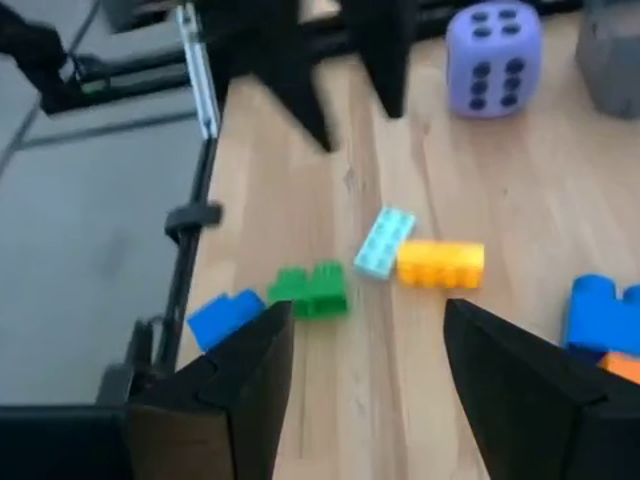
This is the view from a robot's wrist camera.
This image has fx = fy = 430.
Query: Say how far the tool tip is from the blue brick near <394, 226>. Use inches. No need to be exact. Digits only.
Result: 11
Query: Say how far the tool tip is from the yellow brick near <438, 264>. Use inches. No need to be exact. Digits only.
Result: 9
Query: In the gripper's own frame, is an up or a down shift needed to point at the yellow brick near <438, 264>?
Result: down
